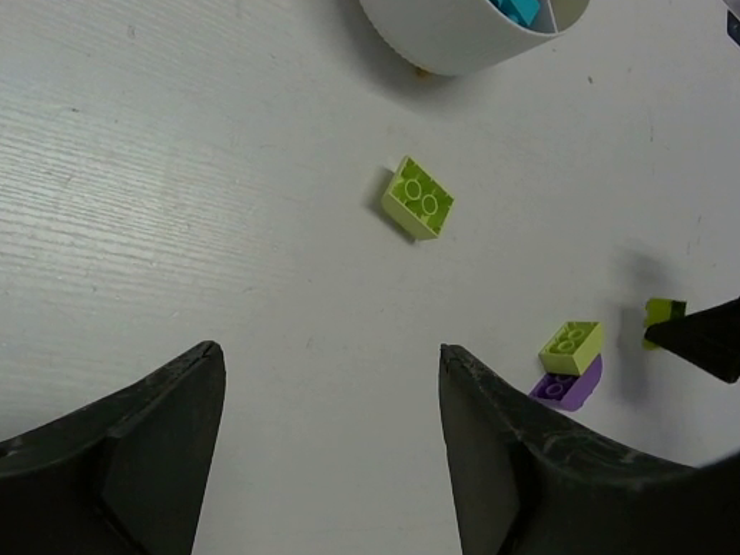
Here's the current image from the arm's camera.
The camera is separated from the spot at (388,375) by 14.4 inches.
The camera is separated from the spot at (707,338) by 17.9 inches.
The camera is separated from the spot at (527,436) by 3.3 inches.
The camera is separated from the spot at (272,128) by 12.8 inches.
